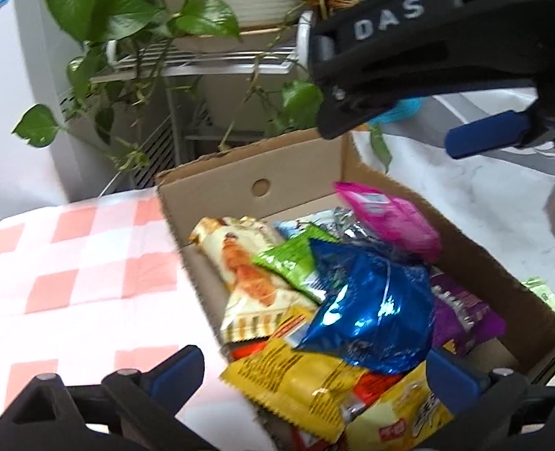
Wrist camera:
measured depth of the spot at (454, 178) (centimeters)	47.4
range to the spot at (177, 284) (centimeters)	32.4
the spot at (382, 75) depth value (centimeters)	9.7
camera range to the spot at (317, 196) (centimeters)	39.1
